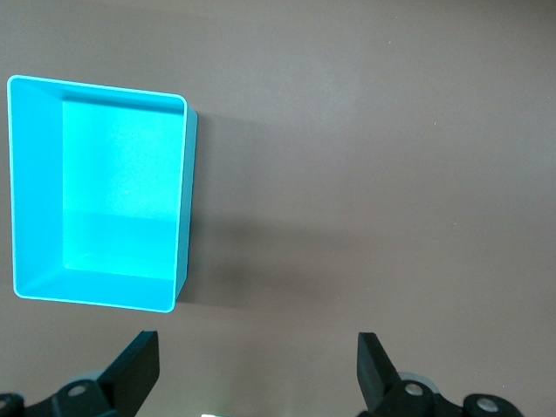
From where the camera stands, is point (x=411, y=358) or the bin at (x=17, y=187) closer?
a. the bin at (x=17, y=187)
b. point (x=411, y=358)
a.

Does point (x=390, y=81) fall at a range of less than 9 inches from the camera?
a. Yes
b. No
b.

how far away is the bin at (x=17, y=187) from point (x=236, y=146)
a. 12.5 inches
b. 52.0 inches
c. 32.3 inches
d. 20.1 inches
a.

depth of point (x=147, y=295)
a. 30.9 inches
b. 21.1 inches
b.

